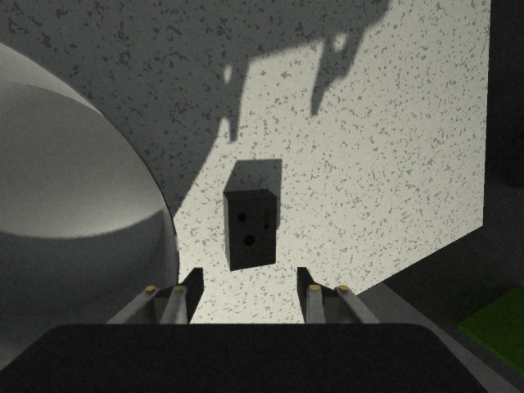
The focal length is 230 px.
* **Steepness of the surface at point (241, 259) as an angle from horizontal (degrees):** 0 degrees
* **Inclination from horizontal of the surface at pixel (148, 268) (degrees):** 78 degrees
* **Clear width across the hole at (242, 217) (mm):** 8 mm
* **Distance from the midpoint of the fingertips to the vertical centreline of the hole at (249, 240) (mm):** 17 mm
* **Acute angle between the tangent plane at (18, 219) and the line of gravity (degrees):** 90 degrees
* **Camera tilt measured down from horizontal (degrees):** 66 degrees
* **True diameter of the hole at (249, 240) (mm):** 11 mm
